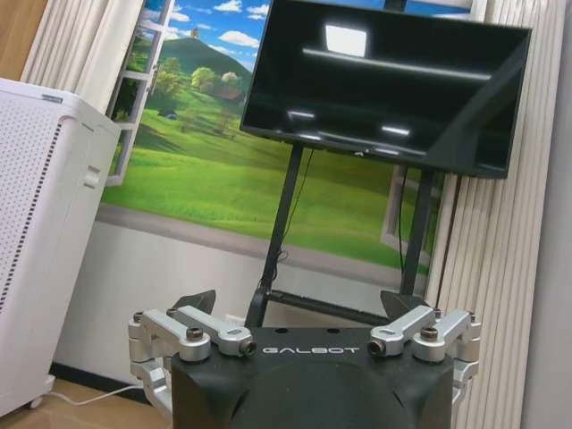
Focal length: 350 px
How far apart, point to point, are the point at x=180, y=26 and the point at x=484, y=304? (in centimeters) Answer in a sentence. A straight line from the point at x=180, y=26 to the point at x=484, y=304 would be 176.8 centimeters long.
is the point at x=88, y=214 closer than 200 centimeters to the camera yes
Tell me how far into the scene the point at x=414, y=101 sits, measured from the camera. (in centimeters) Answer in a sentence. The point at x=414, y=101 appears at a camera distance of 125.1 centimeters.
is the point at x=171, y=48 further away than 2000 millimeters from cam no
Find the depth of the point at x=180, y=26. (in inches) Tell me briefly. The depth of the point at x=180, y=26 is 65.0 inches.
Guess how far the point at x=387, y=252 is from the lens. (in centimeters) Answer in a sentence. The camera is separated from the point at x=387, y=252 by 143.9 centimeters.
